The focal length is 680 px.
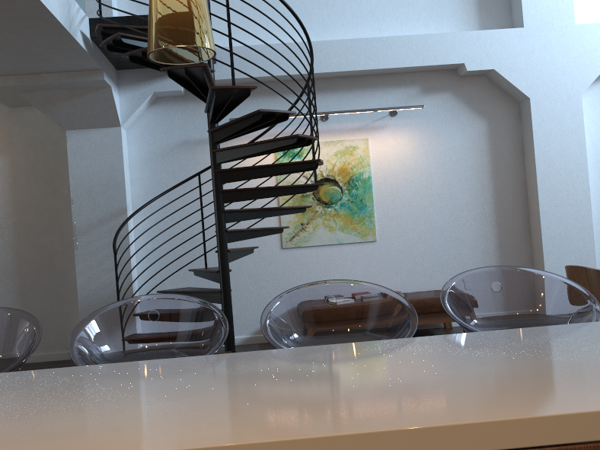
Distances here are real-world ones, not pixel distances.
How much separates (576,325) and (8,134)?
7073 mm

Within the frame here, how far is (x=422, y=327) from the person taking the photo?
25.8ft

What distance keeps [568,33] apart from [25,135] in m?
6.29

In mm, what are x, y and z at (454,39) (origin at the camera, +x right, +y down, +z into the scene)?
(1740, -2099, 7654)

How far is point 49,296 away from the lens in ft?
24.9

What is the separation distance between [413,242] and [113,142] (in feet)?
11.8

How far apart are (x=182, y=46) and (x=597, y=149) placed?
7.54 metres

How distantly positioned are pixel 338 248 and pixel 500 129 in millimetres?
2375

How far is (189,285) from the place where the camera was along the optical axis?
7705 mm

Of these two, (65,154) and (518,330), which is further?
(65,154)

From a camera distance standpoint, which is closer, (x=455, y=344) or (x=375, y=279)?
(x=455, y=344)

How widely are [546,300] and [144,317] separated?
4.84ft

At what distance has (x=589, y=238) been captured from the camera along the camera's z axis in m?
7.71

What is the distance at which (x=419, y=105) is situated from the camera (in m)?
7.64

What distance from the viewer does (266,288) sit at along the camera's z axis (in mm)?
7761

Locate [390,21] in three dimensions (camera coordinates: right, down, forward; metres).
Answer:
(1.06, -2.38, 7.92)

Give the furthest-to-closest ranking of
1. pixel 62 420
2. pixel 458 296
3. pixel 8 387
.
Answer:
1. pixel 458 296
2. pixel 8 387
3. pixel 62 420

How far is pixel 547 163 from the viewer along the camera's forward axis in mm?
7694

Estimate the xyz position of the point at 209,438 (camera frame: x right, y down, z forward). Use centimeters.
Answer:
(-15, 36, 114)

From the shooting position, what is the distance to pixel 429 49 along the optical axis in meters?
7.64

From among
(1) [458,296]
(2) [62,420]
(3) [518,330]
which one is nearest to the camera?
(2) [62,420]

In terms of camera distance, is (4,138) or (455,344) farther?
(4,138)

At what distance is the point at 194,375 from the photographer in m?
1.69
